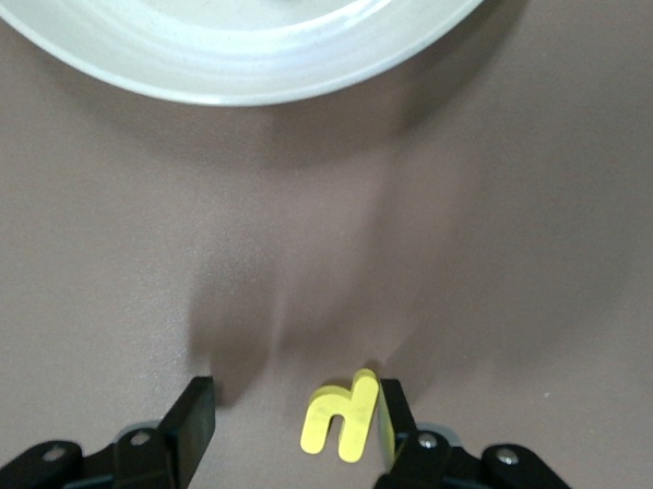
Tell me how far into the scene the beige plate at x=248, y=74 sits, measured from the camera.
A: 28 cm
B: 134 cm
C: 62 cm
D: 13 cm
D
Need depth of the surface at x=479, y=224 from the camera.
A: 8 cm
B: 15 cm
B
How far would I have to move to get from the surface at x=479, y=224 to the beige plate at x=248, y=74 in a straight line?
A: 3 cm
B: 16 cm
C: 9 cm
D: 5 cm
C
